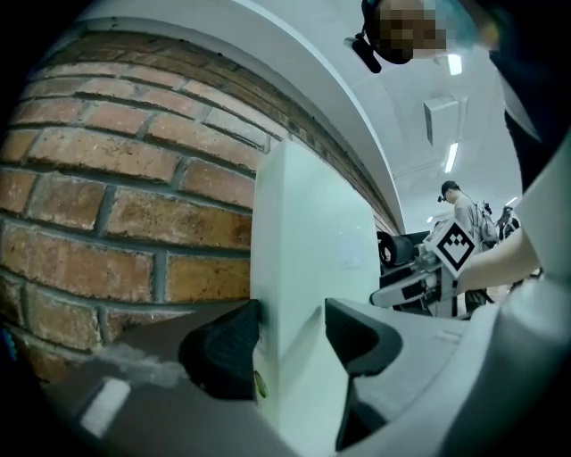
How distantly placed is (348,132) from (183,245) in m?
0.566

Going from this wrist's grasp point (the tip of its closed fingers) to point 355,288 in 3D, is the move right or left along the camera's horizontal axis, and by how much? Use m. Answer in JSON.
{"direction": "right", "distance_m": 0.062}

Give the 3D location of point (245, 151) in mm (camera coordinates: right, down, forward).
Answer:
(-67, -126, 185)

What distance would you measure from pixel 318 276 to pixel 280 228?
0.048m

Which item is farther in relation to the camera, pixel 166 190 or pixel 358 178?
pixel 358 178

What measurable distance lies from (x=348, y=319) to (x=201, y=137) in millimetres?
243

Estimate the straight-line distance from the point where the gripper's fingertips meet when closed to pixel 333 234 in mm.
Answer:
61

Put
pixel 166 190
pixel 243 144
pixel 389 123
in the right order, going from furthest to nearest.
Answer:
pixel 389 123, pixel 243 144, pixel 166 190

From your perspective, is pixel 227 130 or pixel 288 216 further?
pixel 227 130

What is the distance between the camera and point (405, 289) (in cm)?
14.6

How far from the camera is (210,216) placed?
138 mm

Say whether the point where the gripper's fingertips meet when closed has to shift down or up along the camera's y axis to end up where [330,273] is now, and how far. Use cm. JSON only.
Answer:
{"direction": "up", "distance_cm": 1.8}

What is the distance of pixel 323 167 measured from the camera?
0.122m

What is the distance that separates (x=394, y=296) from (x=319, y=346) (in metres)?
0.136

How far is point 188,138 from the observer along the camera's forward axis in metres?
0.127

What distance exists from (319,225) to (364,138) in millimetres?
530

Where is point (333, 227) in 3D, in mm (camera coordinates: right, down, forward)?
(40, -5, 117)

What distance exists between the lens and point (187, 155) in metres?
0.126

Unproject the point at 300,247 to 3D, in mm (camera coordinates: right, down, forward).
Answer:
(8, 11, 97)

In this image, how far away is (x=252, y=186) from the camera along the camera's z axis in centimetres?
18.4

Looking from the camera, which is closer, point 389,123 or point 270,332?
point 270,332

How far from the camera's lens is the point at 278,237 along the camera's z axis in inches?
3.52

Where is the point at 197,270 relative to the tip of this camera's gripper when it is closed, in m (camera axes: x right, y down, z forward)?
(-0.101, -0.015, 0.009)

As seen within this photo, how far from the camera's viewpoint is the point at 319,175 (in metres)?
0.118

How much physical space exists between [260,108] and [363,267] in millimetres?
347

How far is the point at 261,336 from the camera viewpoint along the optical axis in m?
0.084

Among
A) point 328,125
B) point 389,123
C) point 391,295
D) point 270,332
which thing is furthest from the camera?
point 389,123
